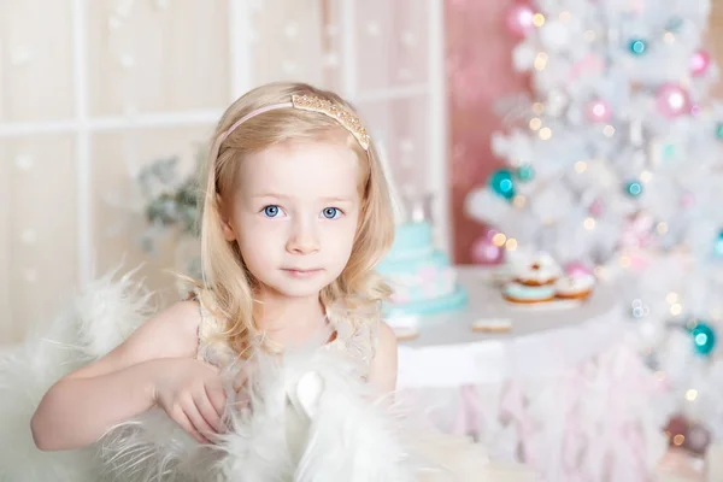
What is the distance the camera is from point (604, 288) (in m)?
2.73

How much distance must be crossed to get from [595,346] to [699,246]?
1.23 meters

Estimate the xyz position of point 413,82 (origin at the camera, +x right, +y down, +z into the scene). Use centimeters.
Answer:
(21, -63, 395)

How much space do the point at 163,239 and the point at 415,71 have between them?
4.48 feet

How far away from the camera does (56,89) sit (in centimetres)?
290

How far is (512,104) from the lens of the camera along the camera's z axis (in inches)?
163

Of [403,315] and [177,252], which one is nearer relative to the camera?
[403,315]

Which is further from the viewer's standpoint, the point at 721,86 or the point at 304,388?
the point at 721,86

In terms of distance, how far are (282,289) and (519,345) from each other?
80 centimetres

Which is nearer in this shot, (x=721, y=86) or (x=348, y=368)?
(x=348, y=368)

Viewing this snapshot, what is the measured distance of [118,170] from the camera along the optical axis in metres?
3.05

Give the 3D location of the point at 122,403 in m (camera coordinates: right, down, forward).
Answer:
(-0.31, 0.21, 1.28)

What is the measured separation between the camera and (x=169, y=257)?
3141 mm

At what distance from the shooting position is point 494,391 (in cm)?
209

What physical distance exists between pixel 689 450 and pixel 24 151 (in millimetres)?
2469

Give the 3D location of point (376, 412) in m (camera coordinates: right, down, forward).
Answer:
(0.02, 0.19, 1.11)

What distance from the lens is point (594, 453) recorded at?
7.45ft

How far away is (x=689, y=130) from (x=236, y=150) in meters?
2.32

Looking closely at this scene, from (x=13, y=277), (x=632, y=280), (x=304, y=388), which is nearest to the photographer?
(x=304, y=388)

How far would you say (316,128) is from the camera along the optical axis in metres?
1.41

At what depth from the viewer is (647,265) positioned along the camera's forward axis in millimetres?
3340

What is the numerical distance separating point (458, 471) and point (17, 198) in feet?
6.35

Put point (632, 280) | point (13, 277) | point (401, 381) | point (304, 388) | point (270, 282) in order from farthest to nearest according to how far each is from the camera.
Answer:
point (632, 280) → point (13, 277) → point (401, 381) → point (270, 282) → point (304, 388)
